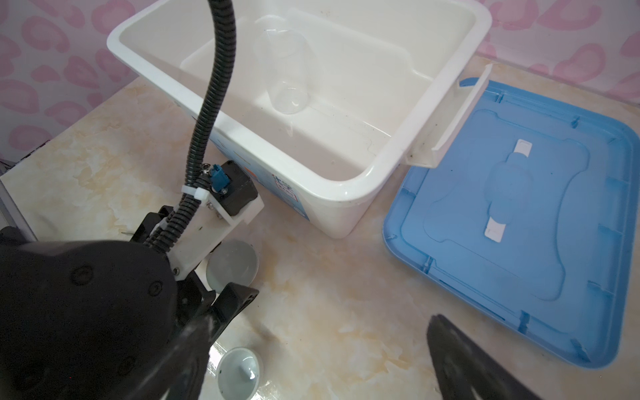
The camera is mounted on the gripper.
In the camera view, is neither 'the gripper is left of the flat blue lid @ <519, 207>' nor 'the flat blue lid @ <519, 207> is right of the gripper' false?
yes
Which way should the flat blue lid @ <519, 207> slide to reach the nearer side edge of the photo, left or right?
right
